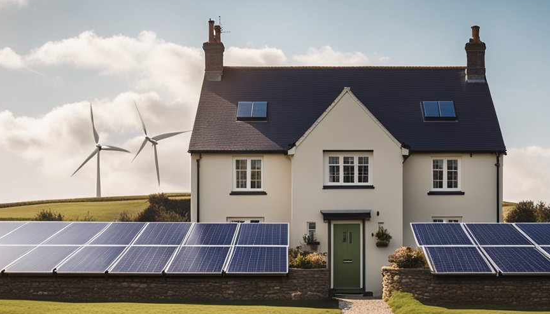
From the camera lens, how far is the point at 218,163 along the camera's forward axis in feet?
96.0

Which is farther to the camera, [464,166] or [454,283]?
[464,166]

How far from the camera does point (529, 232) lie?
2451 centimetres

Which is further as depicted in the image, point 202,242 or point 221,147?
point 221,147

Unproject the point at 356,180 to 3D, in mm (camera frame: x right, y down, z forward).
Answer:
(3731, 1084, 27920)

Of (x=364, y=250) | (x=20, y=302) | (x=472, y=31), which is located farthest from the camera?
(x=472, y=31)

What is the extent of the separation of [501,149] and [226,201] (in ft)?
43.4

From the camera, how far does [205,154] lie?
29.3m

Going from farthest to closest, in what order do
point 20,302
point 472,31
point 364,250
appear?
point 472,31, point 364,250, point 20,302

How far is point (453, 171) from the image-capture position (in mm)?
29194

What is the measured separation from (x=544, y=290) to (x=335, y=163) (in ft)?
34.9

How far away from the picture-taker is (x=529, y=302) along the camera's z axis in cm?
2079

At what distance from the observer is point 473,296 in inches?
823

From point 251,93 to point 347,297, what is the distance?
12.0m

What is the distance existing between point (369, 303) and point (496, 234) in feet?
19.7

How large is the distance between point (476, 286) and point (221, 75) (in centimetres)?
1777

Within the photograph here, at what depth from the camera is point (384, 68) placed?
33401 mm

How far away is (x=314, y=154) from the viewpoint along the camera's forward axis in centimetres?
2779

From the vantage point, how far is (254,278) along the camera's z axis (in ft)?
71.2

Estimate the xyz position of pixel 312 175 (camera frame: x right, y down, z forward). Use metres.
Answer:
(1.69, 0.84, 27.76)

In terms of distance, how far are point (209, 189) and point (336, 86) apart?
8831 mm

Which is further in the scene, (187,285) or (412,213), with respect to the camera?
(412,213)

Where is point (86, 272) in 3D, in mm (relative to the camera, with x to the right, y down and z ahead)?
(-6562, 4037, 22140)
